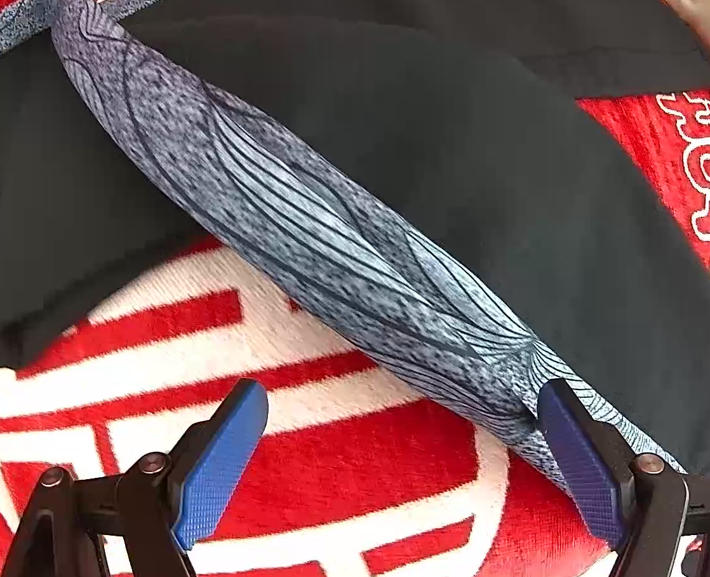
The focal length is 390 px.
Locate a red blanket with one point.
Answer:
[336,478]

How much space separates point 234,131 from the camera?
13.2 centimetres

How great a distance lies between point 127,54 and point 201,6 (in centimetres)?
6.7

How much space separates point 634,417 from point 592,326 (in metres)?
0.059

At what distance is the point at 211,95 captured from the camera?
0.437 ft

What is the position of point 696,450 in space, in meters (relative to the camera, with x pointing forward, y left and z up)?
(0.157, -0.203, -0.104)

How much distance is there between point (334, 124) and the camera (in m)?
0.148

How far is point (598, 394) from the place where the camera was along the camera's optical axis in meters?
0.156

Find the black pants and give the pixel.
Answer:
[463, 173]

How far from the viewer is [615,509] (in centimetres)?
5.8

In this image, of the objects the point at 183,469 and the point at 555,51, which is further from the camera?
the point at 555,51

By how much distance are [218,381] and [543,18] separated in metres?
0.283

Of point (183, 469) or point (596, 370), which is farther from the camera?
point (596, 370)

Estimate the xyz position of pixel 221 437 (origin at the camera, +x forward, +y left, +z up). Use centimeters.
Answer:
(8.8, 3.3, -3.6)

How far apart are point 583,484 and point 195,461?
9.2 cm

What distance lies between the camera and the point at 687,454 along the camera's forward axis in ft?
0.514

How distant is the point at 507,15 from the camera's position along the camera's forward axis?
19.0 centimetres

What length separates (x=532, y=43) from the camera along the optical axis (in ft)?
0.617
